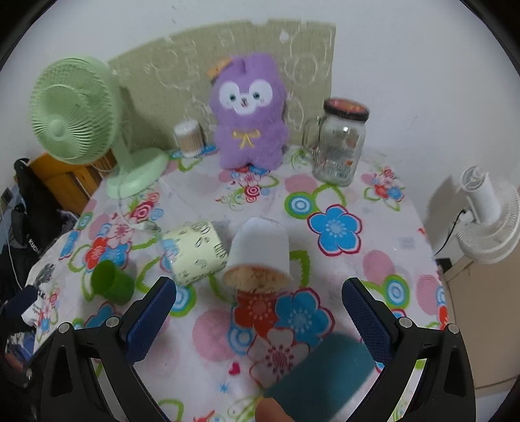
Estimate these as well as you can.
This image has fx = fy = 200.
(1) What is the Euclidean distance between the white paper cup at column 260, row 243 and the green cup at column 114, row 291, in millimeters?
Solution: 195
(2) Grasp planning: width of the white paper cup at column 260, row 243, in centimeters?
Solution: 5.9
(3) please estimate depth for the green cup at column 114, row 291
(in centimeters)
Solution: 19.4
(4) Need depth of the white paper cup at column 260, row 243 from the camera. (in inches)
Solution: 7.5
